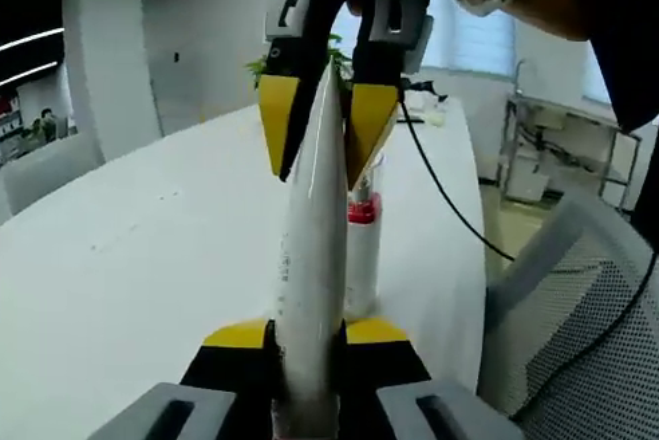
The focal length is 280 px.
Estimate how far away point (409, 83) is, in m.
1.329
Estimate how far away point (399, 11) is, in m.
0.110
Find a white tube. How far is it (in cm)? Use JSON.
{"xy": [310, 306], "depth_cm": 8.9}
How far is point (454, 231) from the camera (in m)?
0.373
